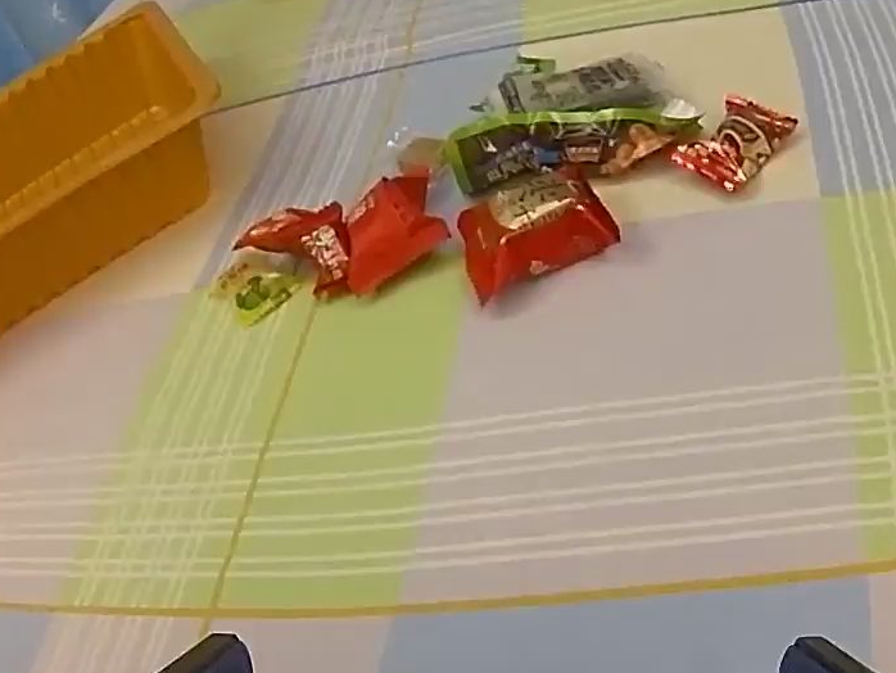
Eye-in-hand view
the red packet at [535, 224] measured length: 5.9cm
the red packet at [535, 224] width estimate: 3.9cm
